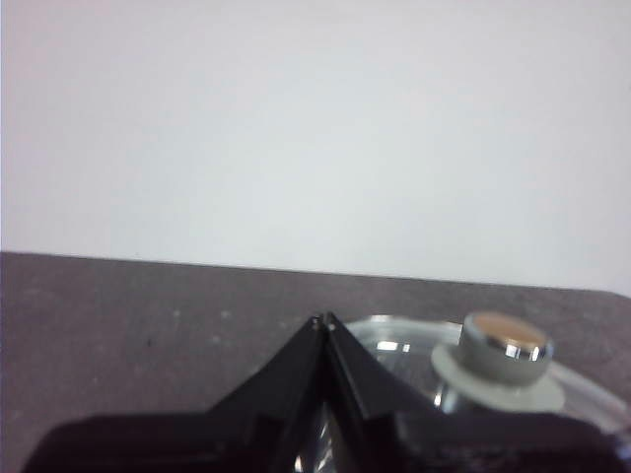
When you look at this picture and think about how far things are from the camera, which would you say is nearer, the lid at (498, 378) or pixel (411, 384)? lid at (498, 378)
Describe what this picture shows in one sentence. A black gripper's fingers meet in front of a clear, rounded object with a metallic knob, which sits on a dark speckled surface against a plain white background.
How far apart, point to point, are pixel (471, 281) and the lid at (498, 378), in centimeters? 81
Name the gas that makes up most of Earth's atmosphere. Nitrogen
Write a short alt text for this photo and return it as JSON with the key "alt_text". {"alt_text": "Black gripper fingers near a clear lid-like object with a shiny knob on a dark surface"}
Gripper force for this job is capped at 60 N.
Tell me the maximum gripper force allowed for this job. 60 N
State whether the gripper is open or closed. Closed
